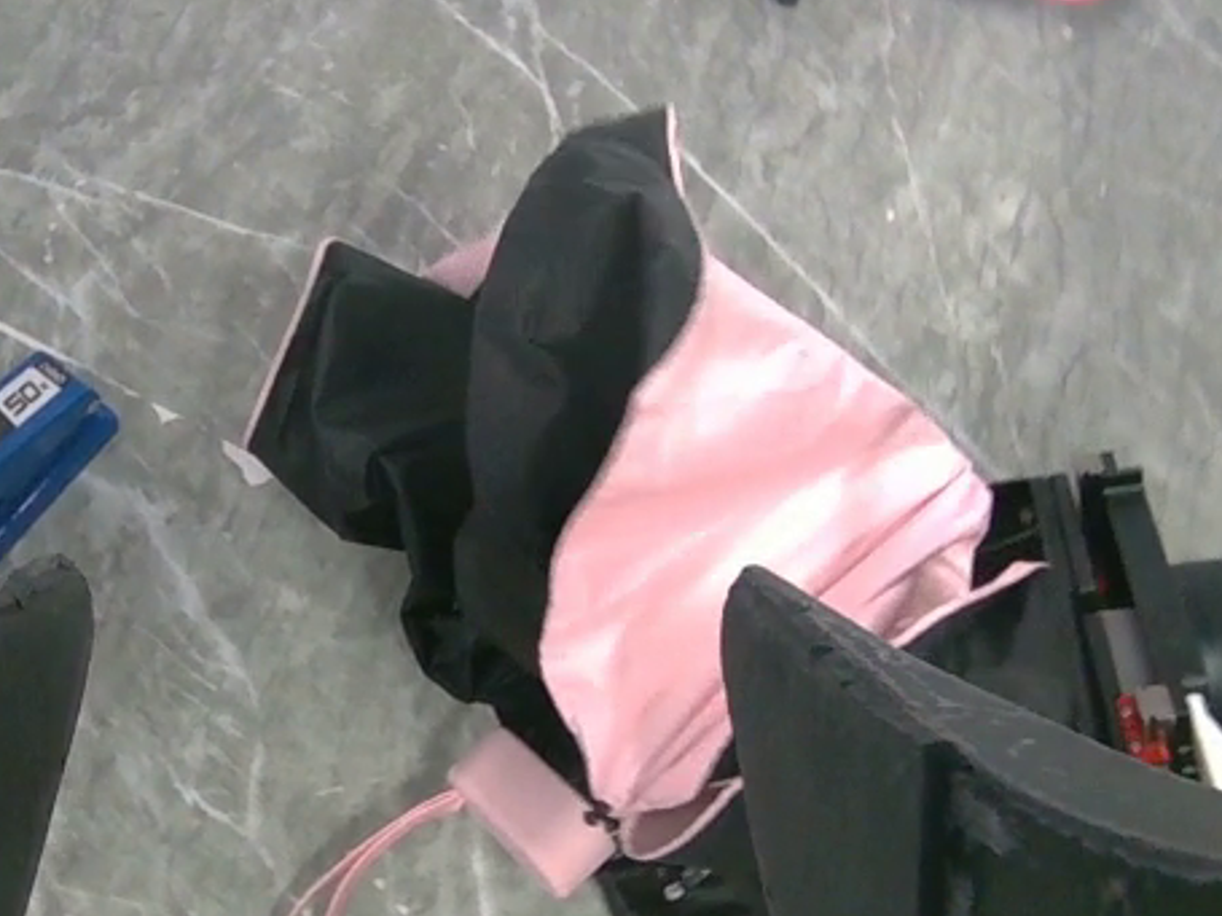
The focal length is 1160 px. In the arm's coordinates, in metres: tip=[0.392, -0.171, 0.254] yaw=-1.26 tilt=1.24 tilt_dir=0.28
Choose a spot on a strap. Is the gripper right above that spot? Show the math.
Strap: at (441, 807)
Where the gripper would land: (373, 766)
Gap right in the picture ≈ 0.023 m
Gap up in the picture ≈ -0.013 m
Picture right, in the arm's axes = (cos(yaw), sin(yaw)) = (cos(-1.26), sin(-1.26)) = (0.306, -0.952)
Picture up, in the arm's axes = (-sin(yaw), cos(yaw)) = (0.952, 0.306)
Move = gap right × picture right + gap up × picture up = 0.023 × (0.306, -0.952) + (-0.013) × (0.952, 0.306) = (-0.005, -0.026) m
Target = tip + move = (0.392, -0.171) + (-0.005, -0.026) = (0.387, -0.197) m
Distance to move = √((-0.005)² + (-0.026)²) = 0.026 m
Lined up (within 0.02 m)? 0.026 ≥ 0.02, so no
